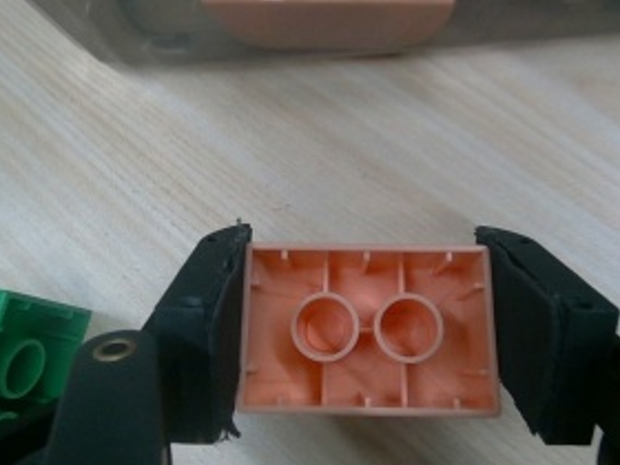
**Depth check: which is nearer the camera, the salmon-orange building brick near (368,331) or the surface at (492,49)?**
The salmon-orange building brick near (368,331)

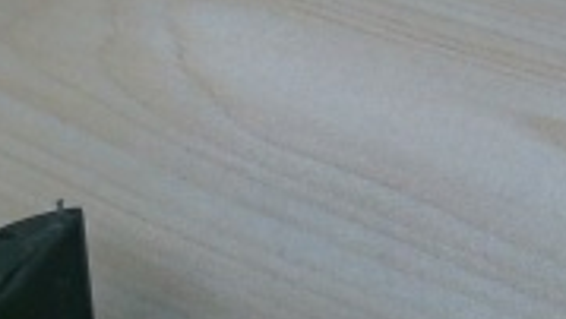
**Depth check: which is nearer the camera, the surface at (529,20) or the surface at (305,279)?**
The surface at (305,279)

